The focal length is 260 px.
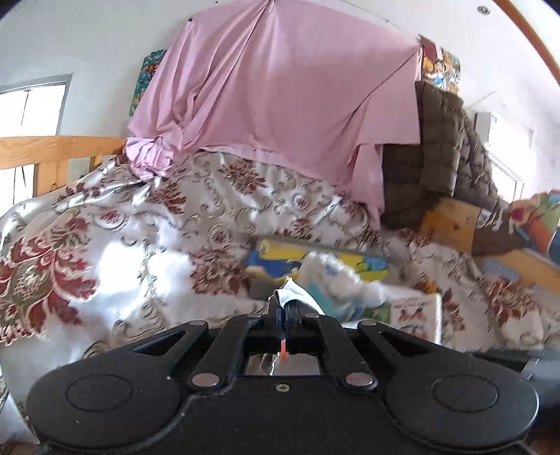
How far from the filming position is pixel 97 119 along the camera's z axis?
993 mm

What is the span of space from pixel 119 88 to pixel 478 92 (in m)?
2.31

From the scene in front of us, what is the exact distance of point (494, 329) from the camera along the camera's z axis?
1.210 feet

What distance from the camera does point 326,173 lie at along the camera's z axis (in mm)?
1158

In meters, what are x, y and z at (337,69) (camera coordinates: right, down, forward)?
(0.268, -0.848, 1.074)

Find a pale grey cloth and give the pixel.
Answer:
(295,296)

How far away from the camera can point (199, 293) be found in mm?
367

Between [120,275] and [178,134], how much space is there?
869 mm

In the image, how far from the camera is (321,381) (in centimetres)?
6.0

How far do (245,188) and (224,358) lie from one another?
731 millimetres

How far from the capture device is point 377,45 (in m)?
1.07

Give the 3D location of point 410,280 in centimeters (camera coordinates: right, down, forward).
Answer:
(23.4, 7.2, 43.7)

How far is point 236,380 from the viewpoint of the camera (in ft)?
0.20

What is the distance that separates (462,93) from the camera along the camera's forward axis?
4.137ft

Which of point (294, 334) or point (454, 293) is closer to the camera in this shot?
point (294, 334)

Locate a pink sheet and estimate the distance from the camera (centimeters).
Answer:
(280,98), 106.2 centimeters

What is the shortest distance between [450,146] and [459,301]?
0.58 metres

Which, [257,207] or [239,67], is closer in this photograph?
[257,207]

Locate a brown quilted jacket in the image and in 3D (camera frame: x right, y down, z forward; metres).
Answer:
(441, 150), at (0.559, -0.319, 0.760)

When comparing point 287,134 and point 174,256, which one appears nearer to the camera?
point 174,256
